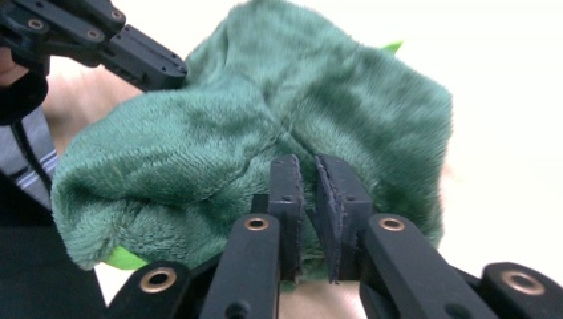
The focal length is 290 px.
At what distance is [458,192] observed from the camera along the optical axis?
139 millimetres

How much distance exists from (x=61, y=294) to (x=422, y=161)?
20.0 centimetres

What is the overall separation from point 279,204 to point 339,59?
0.274 ft

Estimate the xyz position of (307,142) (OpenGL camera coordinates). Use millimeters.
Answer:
(11, 7, -117)

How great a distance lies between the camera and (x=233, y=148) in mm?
111

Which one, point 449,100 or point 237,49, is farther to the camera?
point 237,49

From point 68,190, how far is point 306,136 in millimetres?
85

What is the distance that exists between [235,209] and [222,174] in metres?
0.013

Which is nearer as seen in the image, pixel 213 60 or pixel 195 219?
pixel 195 219

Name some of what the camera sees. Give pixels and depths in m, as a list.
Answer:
- cloth (266,126): 0.117 m

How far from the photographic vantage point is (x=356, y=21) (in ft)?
0.743

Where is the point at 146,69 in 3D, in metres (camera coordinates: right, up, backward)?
(-0.075, 0.050, -0.160)

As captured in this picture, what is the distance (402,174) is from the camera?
0.102 metres

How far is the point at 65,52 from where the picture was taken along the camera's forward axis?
14.8 cm

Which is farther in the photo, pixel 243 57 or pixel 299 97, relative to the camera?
pixel 243 57

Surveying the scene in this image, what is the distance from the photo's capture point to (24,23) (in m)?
0.133

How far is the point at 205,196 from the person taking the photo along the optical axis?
0.104 m

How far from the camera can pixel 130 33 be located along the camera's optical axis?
0.161 metres
